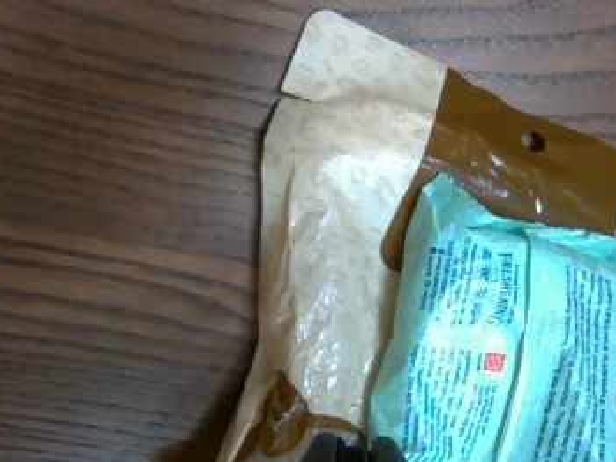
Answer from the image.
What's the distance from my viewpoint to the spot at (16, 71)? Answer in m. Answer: Roughly 0.163 m.
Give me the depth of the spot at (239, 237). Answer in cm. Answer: 17.5 cm.
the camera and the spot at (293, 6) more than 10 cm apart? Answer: yes
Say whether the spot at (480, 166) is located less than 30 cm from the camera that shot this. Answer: yes
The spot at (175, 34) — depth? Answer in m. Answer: I'd estimate 0.166 m.
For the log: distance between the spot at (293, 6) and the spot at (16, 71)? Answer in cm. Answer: It comes to 7.8 cm.
